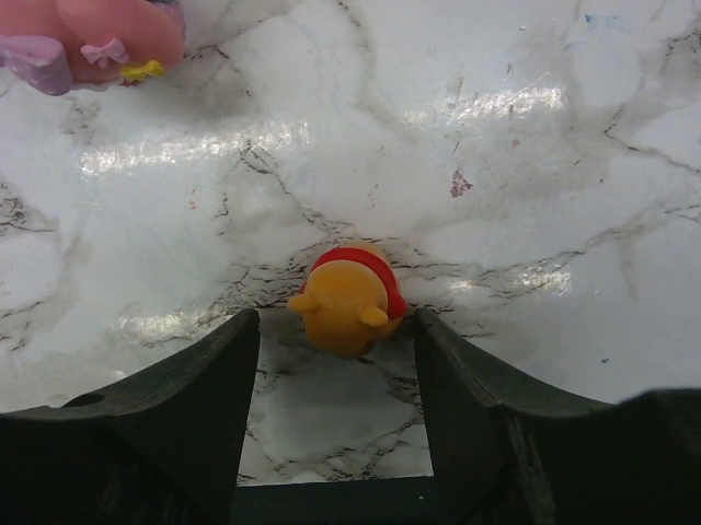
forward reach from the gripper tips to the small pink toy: 1.6 cm.
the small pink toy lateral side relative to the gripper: Left.
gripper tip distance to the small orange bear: 3.6 cm.
